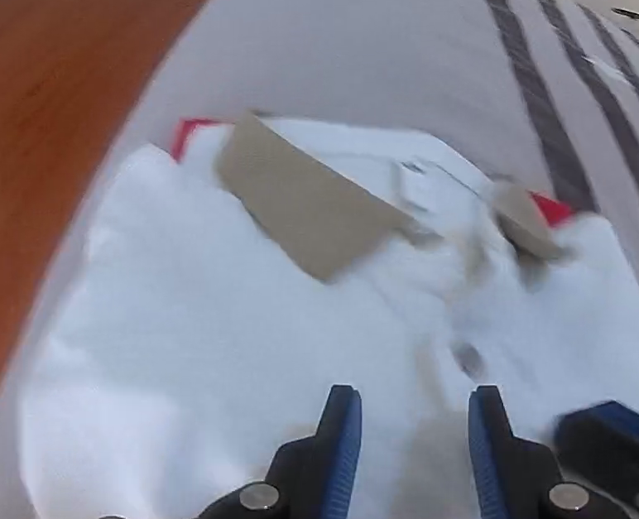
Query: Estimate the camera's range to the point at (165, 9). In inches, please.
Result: Roughly 59.4 in from the viewpoint.
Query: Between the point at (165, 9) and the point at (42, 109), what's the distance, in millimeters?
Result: roughly 634 mm
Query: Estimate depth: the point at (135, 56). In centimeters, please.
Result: Estimated at 131.0 cm.
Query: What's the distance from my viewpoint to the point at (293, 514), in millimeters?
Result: The camera is 79 mm from the point at (293, 514).
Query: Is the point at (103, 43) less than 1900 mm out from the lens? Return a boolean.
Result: true
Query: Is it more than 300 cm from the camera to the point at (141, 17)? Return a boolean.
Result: false
